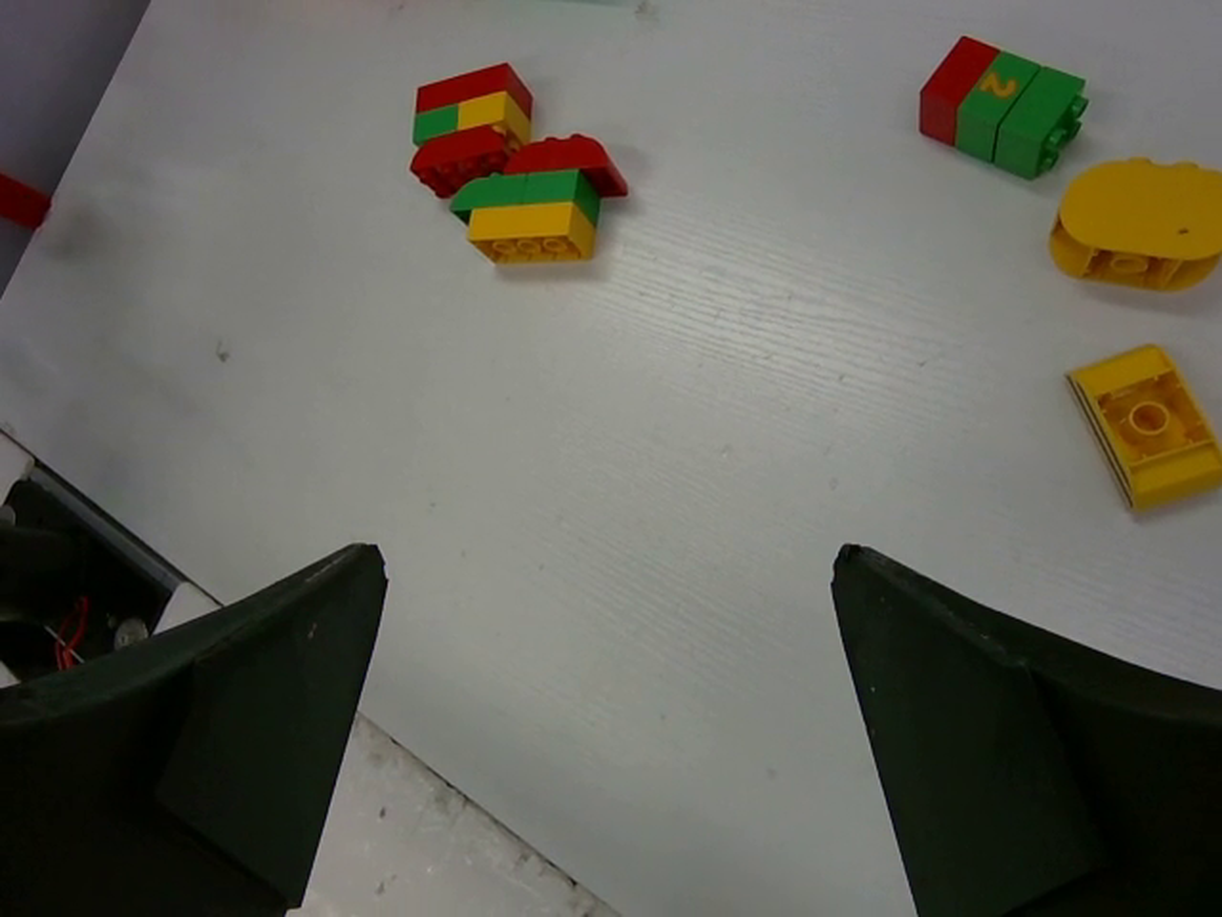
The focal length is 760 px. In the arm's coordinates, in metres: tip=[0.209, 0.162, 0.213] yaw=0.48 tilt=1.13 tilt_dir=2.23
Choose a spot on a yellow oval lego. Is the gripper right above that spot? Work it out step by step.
Yellow oval lego: pixel (1138, 220)
Spot straight below the gripper: (784, 604)
Offset right in the picture ≈ 0.152 m
Offset up in the picture ≈ 0.142 m
Picture right, in the arm's axes = (cos(yaw), sin(yaw)) = (cos(0.48), sin(0.48)) = (0.887, 0.462)
Picture up, in the arm's axes = (-sin(yaw), cos(yaw)) = (-0.462, 0.887)
Move = offset right × picture right + offset up × picture up = 0.152 × (0.887, 0.462) + 0.142 × (-0.462, 0.887) = (0.069, 0.196) m
New position = tip + move = (0.209, 0.162) + (0.069, 0.196) = (0.278, 0.358) m
Distance to move = √(0.069² + 0.196²) = 0.208 m
Lined up (within 0.02 m)? 0.208 ≥ 0.02, so no
